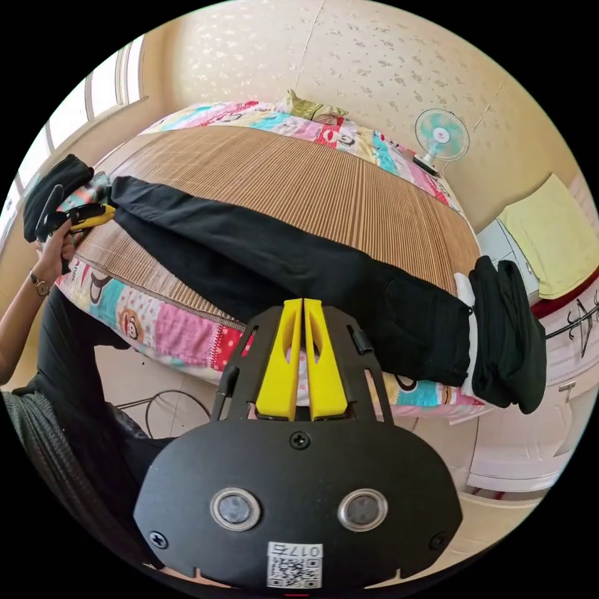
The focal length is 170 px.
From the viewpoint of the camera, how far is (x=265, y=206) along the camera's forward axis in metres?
0.344

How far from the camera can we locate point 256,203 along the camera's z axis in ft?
1.124

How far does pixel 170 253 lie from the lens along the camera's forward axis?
255 millimetres

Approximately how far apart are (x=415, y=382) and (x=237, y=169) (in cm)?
66.0

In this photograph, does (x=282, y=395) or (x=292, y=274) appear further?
(x=292, y=274)

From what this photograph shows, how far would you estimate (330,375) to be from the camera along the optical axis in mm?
71

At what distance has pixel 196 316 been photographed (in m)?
0.236

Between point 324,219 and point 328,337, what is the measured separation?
34.6 cm

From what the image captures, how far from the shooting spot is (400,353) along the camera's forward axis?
0.809 feet

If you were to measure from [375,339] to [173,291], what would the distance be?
0.329m

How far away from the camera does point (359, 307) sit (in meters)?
0.260

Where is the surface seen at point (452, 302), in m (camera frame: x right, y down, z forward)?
(0.344, -0.008, 0.301)

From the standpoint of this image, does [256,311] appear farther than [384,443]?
Yes

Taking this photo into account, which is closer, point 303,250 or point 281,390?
point 281,390

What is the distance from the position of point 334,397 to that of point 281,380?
2.3cm

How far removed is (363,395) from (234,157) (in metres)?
0.641

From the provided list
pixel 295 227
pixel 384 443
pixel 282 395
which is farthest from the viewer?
pixel 295 227

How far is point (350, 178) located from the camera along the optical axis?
45.3cm

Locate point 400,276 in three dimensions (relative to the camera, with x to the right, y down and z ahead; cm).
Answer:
(20.9, -6.2, 31.7)

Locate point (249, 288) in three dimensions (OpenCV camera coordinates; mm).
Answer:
(-73, -27, 256)

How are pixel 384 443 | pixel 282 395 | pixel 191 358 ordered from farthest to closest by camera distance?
pixel 191 358 > pixel 282 395 > pixel 384 443

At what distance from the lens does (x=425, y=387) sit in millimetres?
258

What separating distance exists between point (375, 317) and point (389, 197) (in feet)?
1.507
